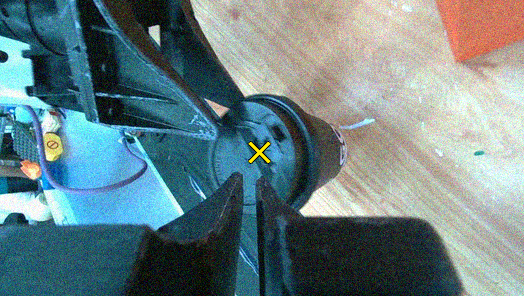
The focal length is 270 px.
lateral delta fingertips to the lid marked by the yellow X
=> 6mm to the right
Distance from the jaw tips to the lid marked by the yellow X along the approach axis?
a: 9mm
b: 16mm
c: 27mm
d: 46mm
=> c: 27mm
